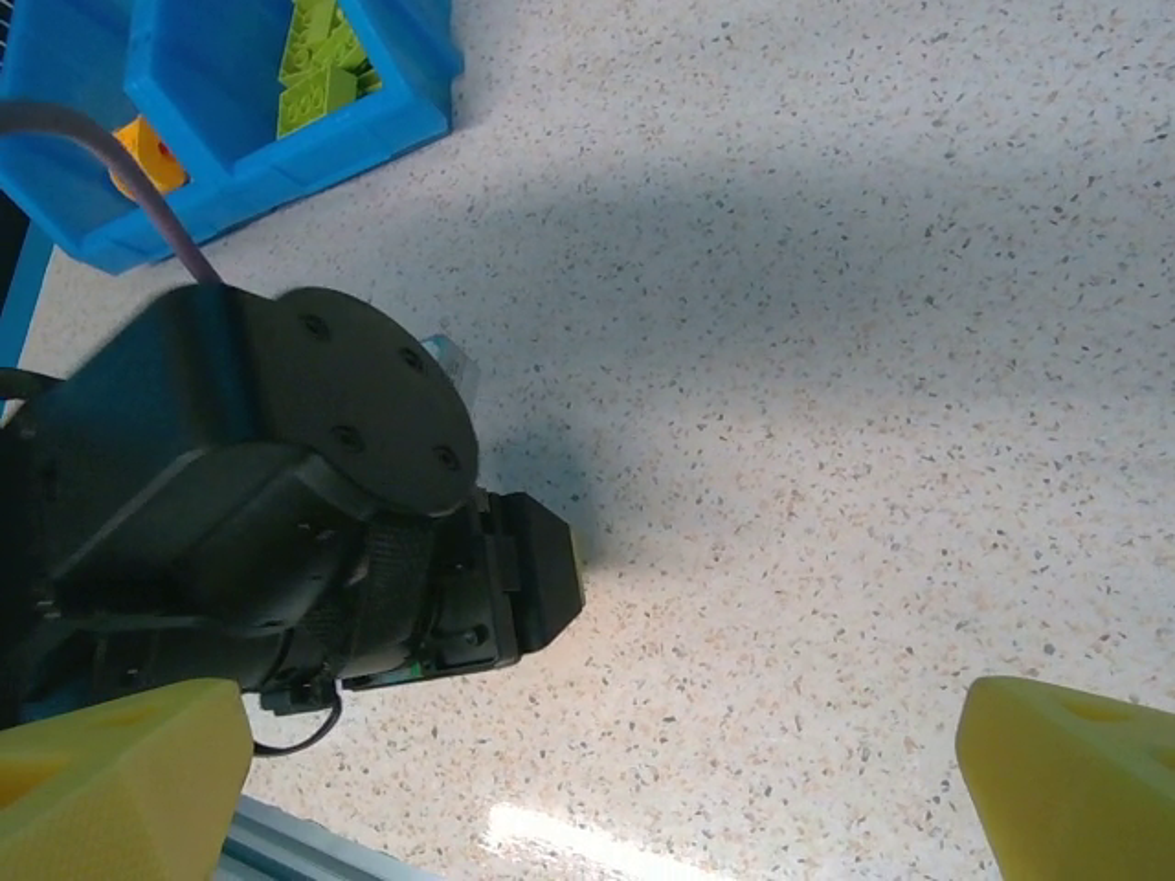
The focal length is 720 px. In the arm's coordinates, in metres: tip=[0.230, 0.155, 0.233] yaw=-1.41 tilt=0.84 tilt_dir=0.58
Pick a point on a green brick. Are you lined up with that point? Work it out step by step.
Green brick: at (327, 90)
Where the gripper would land, going straight down: (833, 673)
Gap right in the image: about -0.249 m
Gap up in the image: about 0.336 m
Image right, in the arm's axes = (cos(yaw), sin(yaw)) = (cos(-1.41), sin(-1.41)) = (0.160, -0.987)
Image up, in the arm's axes = (-sin(yaw), cos(yaw)) = (0.987, 0.160)
Move = gap right * image right + gap up * image up = -0.249 * (0.160, -0.987) + 0.336 * (0.987, 0.160) = (0.292, 0.300) m
New position = tip + move = (0.230, 0.155) + (0.292, 0.300) = (0.522, 0.455) m
Length of the move = sqrt(0.292^2 + 0.300^2) = 0.419 m
Lined up (within 0.02 m)? 0.419 >= 0.02, so no
